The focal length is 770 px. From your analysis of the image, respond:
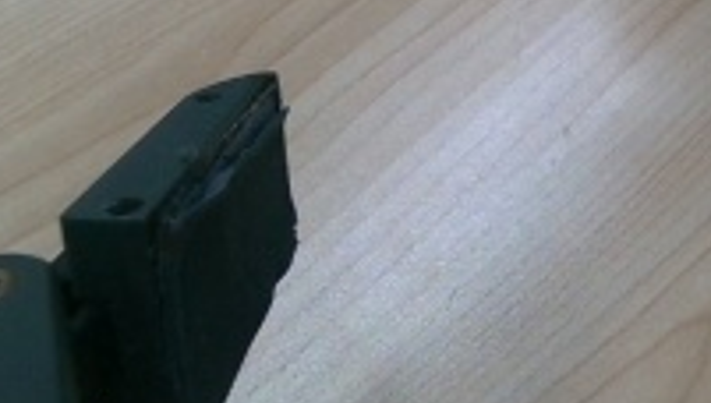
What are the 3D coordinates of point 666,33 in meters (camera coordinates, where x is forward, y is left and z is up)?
(0.193, -0.083, 0.045)

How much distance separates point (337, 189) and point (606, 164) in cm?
6.4

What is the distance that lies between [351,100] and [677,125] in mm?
81

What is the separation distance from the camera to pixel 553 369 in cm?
15.9

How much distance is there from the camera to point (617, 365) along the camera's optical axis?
15.8cm

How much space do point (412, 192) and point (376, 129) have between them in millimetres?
19

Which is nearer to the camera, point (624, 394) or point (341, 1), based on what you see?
point (624, 394)

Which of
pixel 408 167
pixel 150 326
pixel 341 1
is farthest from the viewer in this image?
pixel 341 1

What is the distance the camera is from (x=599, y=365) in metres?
0.159

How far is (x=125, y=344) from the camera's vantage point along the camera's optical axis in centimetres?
8.0

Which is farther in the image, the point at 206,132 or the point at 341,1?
the point at 341,1

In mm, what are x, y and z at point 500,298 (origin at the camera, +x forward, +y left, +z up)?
(166, -32, -21)

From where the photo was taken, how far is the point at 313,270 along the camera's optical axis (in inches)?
6.77

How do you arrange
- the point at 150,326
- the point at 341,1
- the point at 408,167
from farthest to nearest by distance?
the point at 341,1 → the point at 408,167 → the point at 150,326

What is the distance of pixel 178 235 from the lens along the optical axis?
7.8 cm

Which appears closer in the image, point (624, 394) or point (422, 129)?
point (624, 394)

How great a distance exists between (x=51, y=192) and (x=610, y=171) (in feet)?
0.415

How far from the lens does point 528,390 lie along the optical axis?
0.157 metres

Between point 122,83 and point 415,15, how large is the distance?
7.4cm

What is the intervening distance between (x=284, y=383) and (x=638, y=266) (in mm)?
80

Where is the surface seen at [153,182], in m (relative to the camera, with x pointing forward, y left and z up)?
(0.081, 0.019, 0.002)

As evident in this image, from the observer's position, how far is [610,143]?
0.593 feet

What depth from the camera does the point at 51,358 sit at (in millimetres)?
68
